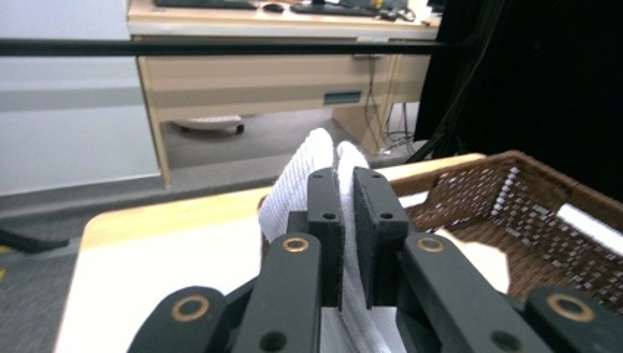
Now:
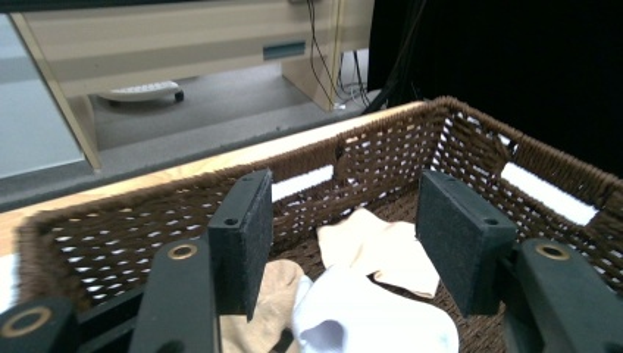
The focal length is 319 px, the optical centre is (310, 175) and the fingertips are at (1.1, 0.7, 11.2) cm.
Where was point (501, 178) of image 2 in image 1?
[558, 216]
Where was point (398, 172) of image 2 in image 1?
[470, 206]
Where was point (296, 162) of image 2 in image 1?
[408, 185]
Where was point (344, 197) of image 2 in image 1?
[431, 218]
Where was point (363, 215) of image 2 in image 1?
[443, 235]
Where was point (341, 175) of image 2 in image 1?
[432, 201]
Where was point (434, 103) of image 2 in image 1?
[505, 154]
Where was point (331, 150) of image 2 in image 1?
[430, 180]
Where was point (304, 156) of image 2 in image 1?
[414, 182]
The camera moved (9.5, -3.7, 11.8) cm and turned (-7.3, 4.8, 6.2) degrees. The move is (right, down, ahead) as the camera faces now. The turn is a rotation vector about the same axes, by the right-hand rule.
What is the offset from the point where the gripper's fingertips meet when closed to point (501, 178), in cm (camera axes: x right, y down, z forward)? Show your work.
In image 1: (558, 216)
Lens distortion: small
With the camera's turn undone = (558, 216) rotated by (7.3, -4.8, -6.2) degrees = (518, 150)
Shift in y = 150 - 178 = -28 px
Pixels from centre = 150 - 175 = -25 px
Depth = (focal length × move down - pixels from centre × move ahead) / shift = (319 × (-3.7) - (-25) × 11.8) / (-28) = (-1180.3 - (-295)) / (-28) = -885.3 / (-28) = 31.6 cm
Right of the camera ≈ 19.1 cm
Down from the camera ≈ 0.3 cm
From the fingertips = (right, down, depth) - fingertips = (19.1, 0.3, 31.6) - (1.1, 0.7, 11.2) = (18.0, -0.4, 20.4) cm
Between the fingers? no
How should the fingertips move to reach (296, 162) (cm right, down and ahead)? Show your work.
In image 1: (408, 185)
Lens distortion: small
With the camera's turn undone = (408, 185) rotated by (7.3, -4.8, -6.2) degrees = (378, 135)
Shift in x = 378 - 296 = 82 px
Pixels from centre = 378 - 310 = 68 px
Depth = (focal length × move right - pixels from centre × move ahead) / shift = (319 × 9.5 - 68 × 11.8) / 82 = (3030.5 - 802.4) / 82 = 2228.1 / 82 = 27.2 cm
Right of the camera = (x - centre x) × depth / focal length = (296 - 310) × 27.2 / 319 = -1.2 cm
Down from the camera = (y - centre y) × depth / focal length = (162 - 175) × 27.2 / 319 = -1.1 cm
From the fingertips = (right, down, depth) - fingertips = (-1.2, -1.1, 27.2) - (1.1, 0.7, 11.2) = (-2.3, -1.8, 16.0) cm
Between the fingers? no
